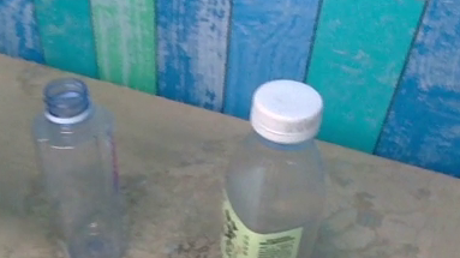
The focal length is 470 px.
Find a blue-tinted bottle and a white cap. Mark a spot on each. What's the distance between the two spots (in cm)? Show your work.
Blue-tinted bottle: pixel (76, 129), depth ≈ 31.6 cm
White cap: pixel (286, 111), depth ≈ 26.3 cm
Difference in the image plane ≈ 12.9 cm
Depth difference = 31.6 − 26.3 = 5.3 cm
Straight-line distance = √(difference in the image plane² + depth difference²) = √(12.9² + 5.3²) = 13.9 cm
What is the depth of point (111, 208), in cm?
37.6
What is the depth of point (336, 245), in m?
0.441
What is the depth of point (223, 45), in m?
0.552
